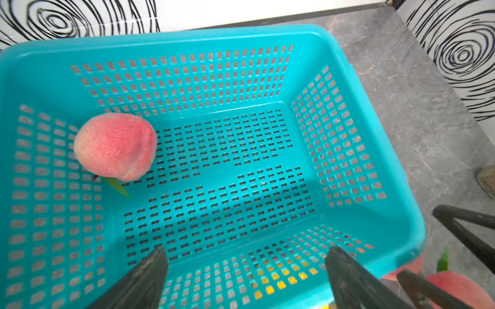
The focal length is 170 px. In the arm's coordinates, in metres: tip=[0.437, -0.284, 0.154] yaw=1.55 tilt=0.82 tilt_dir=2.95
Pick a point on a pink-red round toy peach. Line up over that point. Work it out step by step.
Pink-red round toy peach: pixel (116, 139)
Spot straight below the gripper: (226, 234)
Error right in the image ≈ -0.124 m
Error up in the image ≈ 0.092 m
Image right, in the arm's axes = (cos(yaw), sin(yaw)) = (cos(1.55), sin(1.55)) = (0.021, 1.000)
Image up, in the arm's axes = (-sin(yaw), cos(yaw)) = (-1.000, 0.021)
Move = error right × image right + error up × image up = -0.124 × (0.021, 1.000) + 0.092 × (-1.000, 0.021) = (-0.095, -0.122) m
Target = tip + move = (0.437, -0.284) + (-0.095, -0.122) = (0.342, -0.406) m
Distance to move = √((-0.095)² + (-0.122)²) = 0.155 m
Lined up to begin with (within 0.02 m)? 0.155 ≥ 0.02, so no
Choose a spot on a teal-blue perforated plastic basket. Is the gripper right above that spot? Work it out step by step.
Teal-blue perforated plastic basket: pixel (274, 179)
Spot straight below the gripper: (226, 234)
Error right in the image ≈ 0.070 m
Error up in the image ≈ 0.070 m
Image right, in the arm's axes = (cos(yaw), sin(yaw)) = (cos(1.55), sin(1.55)) = (0.021, 1.000)
Image up, in the arm's axes = (-sin(yaw), cos(yaw)) = (-1.000, 0.021)
Move = error right × image right + error up × image up = 0.070 × (0.021, 1.000) + 0.070 × (-1.000, 0.021) = (-0.069, 0.071) m
Target = tip + move = (0.437, -0.284) + (-0.069, 0.071) = (0.368, -0.213) m
Distance to move = √((-0.069)² + 0.071²) = 0.099 m
Lined up (within 0.02 m)? 0.099 ≥ 0.02, so no
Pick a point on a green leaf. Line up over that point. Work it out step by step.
Green leaf: pixel (124, 193)
Spot straight below the gripper: (226, 234)
Error right in the image ≈ -0.134 m
Error up in the image ≈ 0.048 m
Image right, in the arm's axes = (cos(yaw), sin(yaw)) = (cos(1.55), sin(1.55)) = (0.021, 1.000)
Image up, in the arm's axes = (-sin(yaw), cos(yaw)) = (-1.000, 0.021)
Move = error right × image right + error up × image up = -0.134 × (0.021, 1.000) + 0.048 × (-1.000, 0.021) = (-0.051, -0.133) m
Target = tip + move = (0.437, -0.284) + (-0.051, -0.133) = (0.386, -0.417) m
Distance to move = √((-0.051)² + (-0.133)²) = 0.142 m
Lined up to begin with (within 0.02 m)? 0.142 ≥ 0.02, so no
